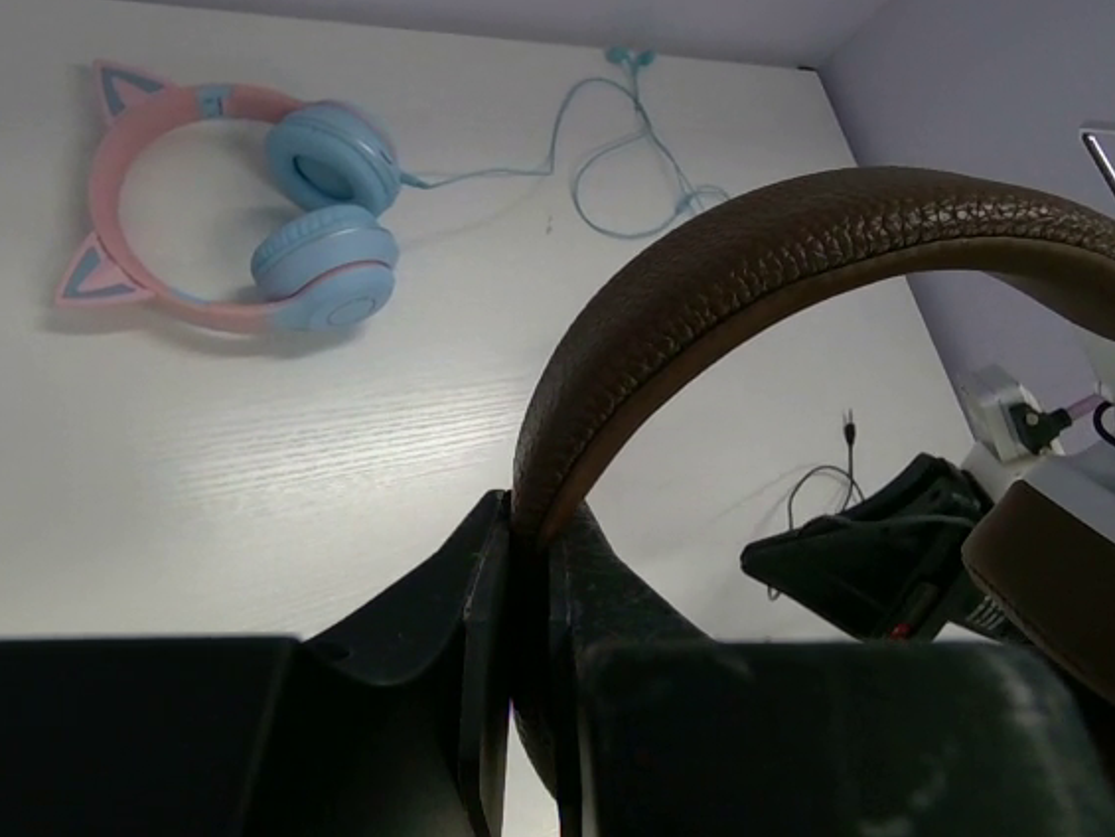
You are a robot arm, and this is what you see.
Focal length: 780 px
Turn the photo upside down with a half-turn. Is the headphones at pixel (324, 273) then to the right or left of the brown headband at pixel (792, 243)?
Answer:
right
Suppose the brown headband at pixel (792, 243) stays put and the headphones at pixel (324, 273) is blown toward it. Would the headphones at pixel (324, 273) drift to the right in the photo?
Answer:
yes
Someone says the brown headband at pixel (792, 243) is nearer to the camera than the headphones at pixel (324, 273). Are they right?
Answer:
yes
